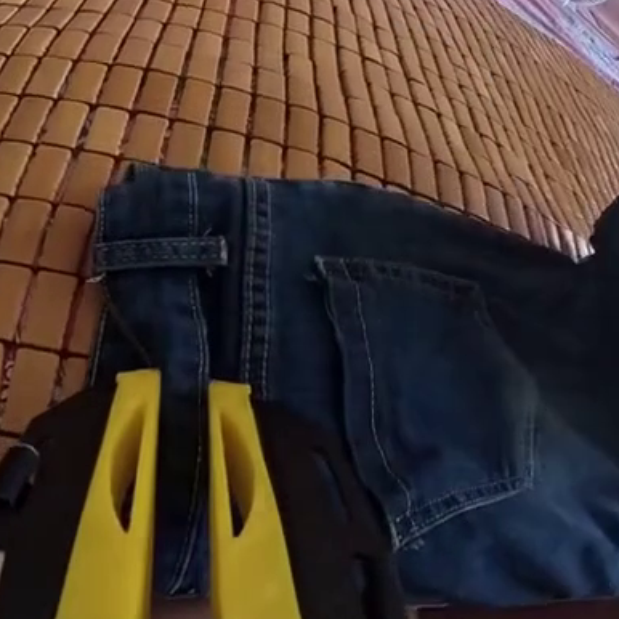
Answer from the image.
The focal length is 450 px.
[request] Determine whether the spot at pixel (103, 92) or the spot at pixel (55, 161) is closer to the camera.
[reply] The spot at pixel (55, 161).
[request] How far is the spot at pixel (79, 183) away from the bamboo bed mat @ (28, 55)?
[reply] 15.3 centimetres.
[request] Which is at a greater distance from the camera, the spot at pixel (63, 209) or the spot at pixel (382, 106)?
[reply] The spot at pixel (382, 106).
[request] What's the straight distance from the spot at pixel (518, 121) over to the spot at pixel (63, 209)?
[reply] 58.2 centimetres.
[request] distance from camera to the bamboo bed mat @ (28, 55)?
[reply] 29.0 centimetres.
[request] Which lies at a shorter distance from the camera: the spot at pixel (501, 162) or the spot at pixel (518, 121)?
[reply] The spot at pixel (501, 162).
